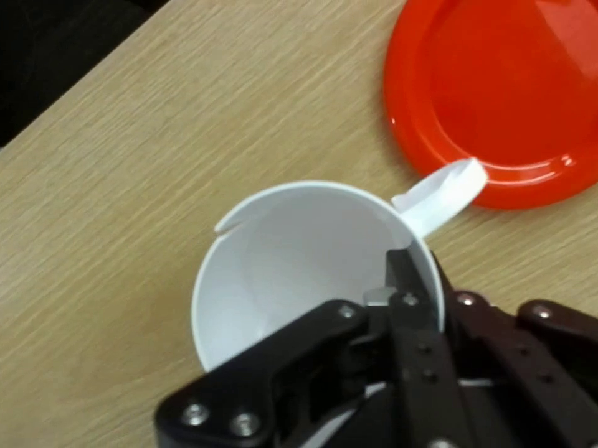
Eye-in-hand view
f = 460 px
**Which is more close to camera, the point at (x=307, y=246) or the point at (x=472, y=331)?**
the point at (x=472, y=331)

**The point at (x=128, y=77) and the point at (x=352, y=381): which one is nearer to the camera?**
the point at (x=352, y=381)

**What's the depth to the point at (x=73, y=278) in millimetres?**
294 millimeters

**I want to know how far the point at (x=472, y=331) is from the point at (x=73, y=278). (in millimetres)**
259 millimeters

**What's the depth to the point at (x=266, y=294) in millimetres?**
201 millimeters

**Tell me the distance between the point at (x=128, y=77) and the point at (x=307, y=246). (in millimetres)**
150 millimeters

**Guess how far the point at (x=382, y=165) is from the lens. (in millimetres)**
249 millimeters

**What's the spatial distance between the point at (x=352, y=381) and the point at (x=266, y=294) in millimetres?**
84 millimeters

